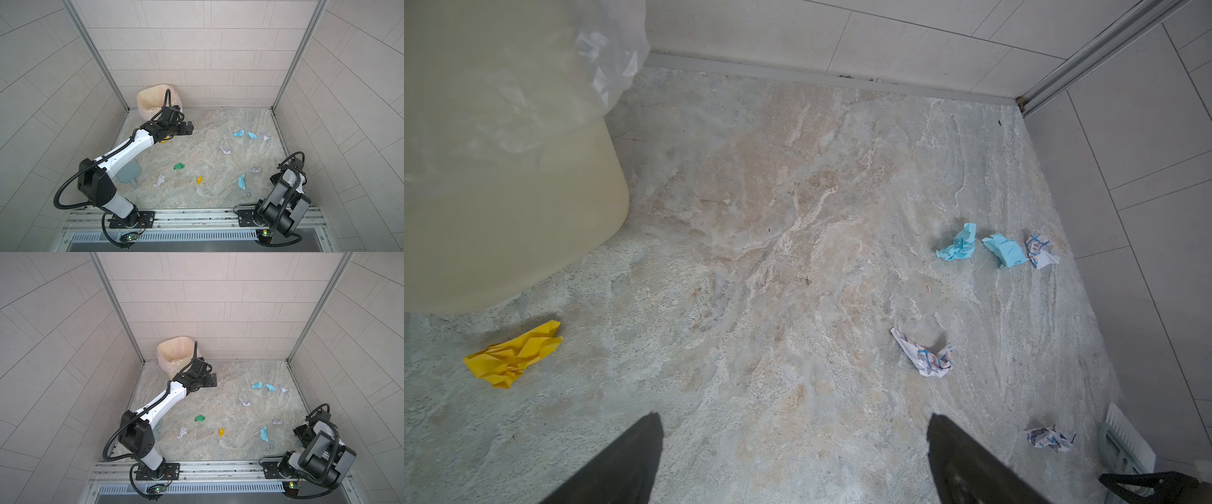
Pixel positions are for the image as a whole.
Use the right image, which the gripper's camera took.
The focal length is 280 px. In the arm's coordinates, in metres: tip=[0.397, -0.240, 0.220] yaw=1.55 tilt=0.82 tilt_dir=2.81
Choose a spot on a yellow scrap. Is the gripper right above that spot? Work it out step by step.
Yellow scrap: at (514, 353)
Going straight down, the gripper lands at: (728, 386)
Error right in the image ≈ -0.174 m
Error up in the image ≈ 0.029 m
Image right, in the arm's axes = (cos(yaw), sin(yaw)) = (cos(1.55), sin(1.55)) = (0.021, 1.000)
Image up, in the arm's axes = (-sin(yaw), cos(yaw)) = (-1.000, 0.021)
Move = error right × image right + error up × image up = -0.174 × (0.021, 1.000) + 0.029 × (-1.000, 0.021) = (-0.033, -0.173) m
Target = tip + move = (0.397, -0.240) + (-0.033, -0.173) = (0.364, -0.413) m
Length of the move = √((-0.033)² + (-0.173)²) = 0.176 m
Lined up (within 0.02 m)? 0.176 ≥ 0.02, so no
